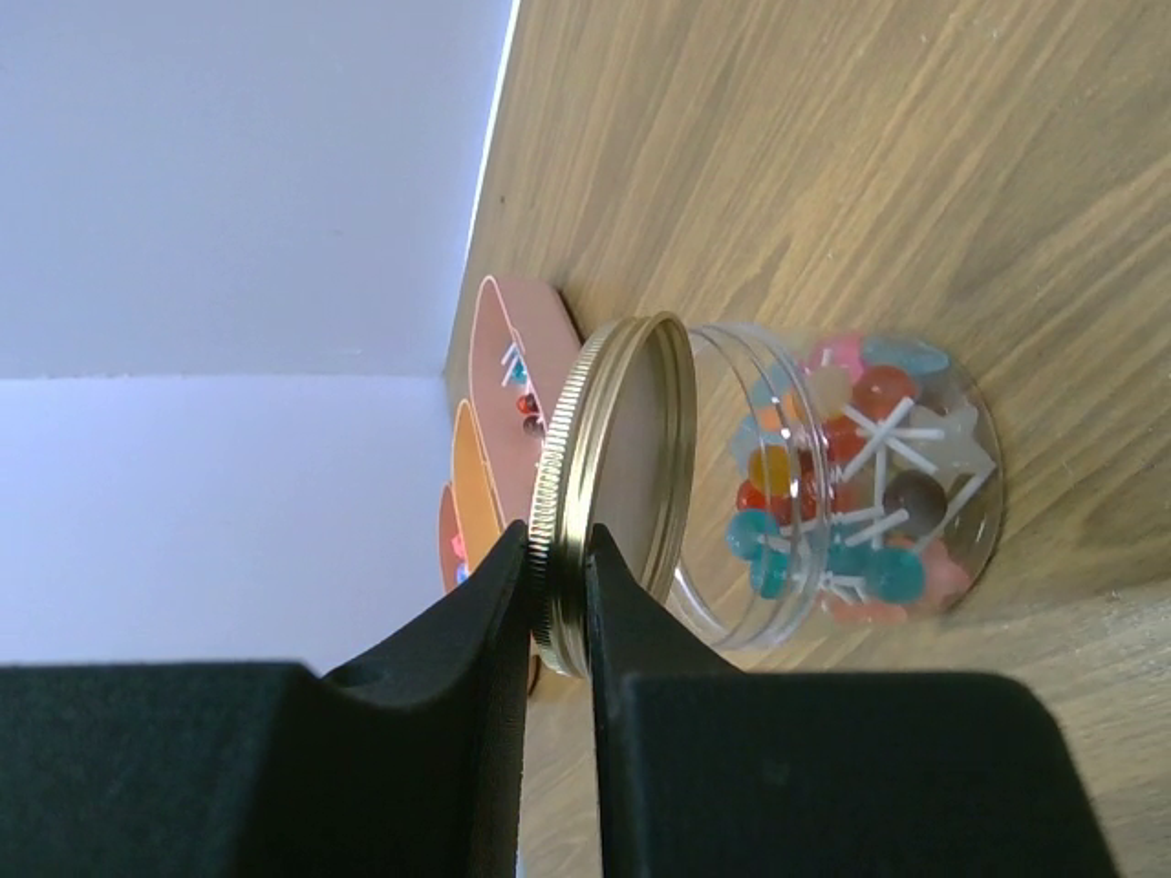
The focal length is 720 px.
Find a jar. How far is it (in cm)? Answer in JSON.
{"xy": [848, 498], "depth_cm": 16.7}
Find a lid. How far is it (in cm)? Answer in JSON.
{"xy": [632, 474], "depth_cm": 16.3}
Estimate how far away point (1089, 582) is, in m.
0.15
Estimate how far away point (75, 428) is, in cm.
73.9
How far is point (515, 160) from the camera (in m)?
0.55
